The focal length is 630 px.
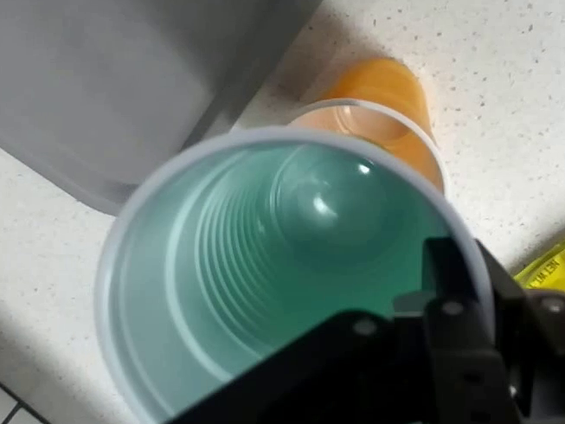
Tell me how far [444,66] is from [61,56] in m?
0.245

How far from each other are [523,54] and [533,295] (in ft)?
0.864

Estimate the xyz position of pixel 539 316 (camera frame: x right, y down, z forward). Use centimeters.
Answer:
(5.0, 2.0, 11.8)

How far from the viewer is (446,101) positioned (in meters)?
0.376

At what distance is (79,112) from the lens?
0.446 metres

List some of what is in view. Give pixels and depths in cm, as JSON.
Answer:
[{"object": "green cup", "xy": [236, 254], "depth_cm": 21.1}]

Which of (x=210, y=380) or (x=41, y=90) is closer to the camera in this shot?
(x=210, y=380)

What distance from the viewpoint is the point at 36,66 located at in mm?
437

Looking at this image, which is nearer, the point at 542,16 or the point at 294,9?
the point at 542,16

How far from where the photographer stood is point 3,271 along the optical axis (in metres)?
0.539

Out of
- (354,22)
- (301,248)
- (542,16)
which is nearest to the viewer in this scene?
(301,248)

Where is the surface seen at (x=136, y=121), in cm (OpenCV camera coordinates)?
(-9.7, -6.1, 43.7)

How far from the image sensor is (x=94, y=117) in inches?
17.50

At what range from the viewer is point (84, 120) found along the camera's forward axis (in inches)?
17.64

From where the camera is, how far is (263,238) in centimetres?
22.7

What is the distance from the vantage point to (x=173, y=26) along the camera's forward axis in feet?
1.307

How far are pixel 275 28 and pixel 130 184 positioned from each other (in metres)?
0.160

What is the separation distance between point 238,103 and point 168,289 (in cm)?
25.0
